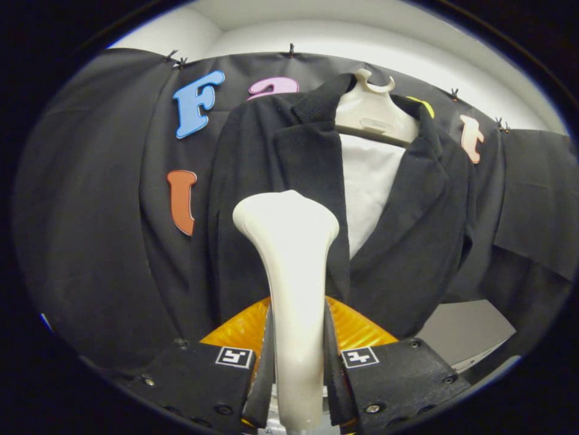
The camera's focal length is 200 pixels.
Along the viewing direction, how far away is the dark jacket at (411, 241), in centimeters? about 20.6 cm
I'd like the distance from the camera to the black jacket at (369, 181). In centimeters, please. about 20.7 cm
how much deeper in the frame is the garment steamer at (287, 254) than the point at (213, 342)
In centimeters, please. about 4.9 cm
